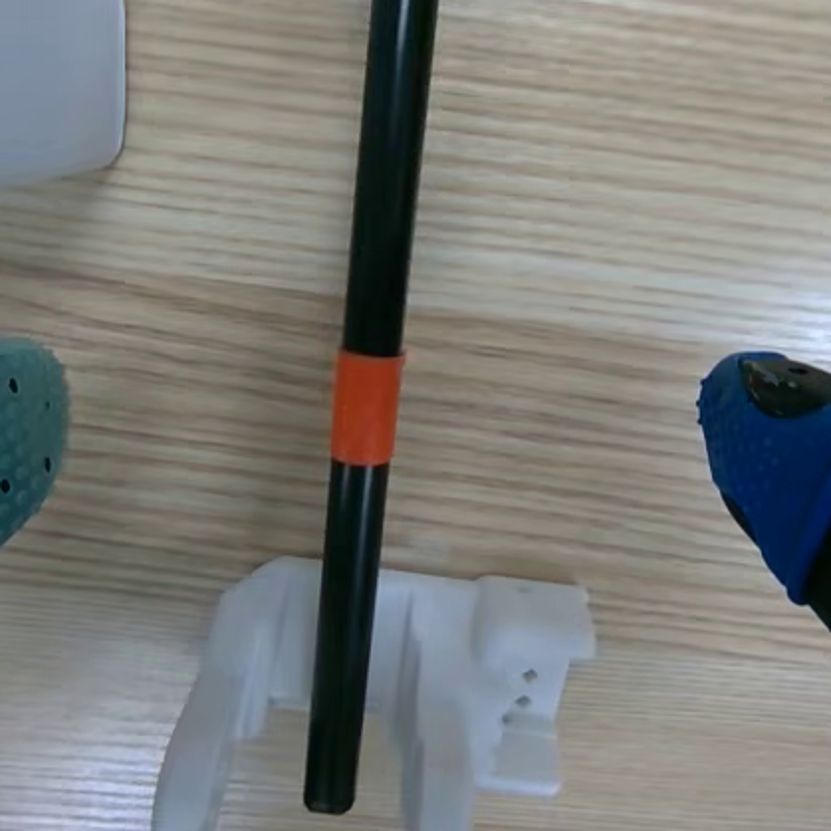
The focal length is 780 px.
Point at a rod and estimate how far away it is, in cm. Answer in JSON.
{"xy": [381, 237], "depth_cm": 13.8}
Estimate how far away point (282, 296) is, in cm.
16.7
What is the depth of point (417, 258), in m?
0.165
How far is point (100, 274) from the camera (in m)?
0.164
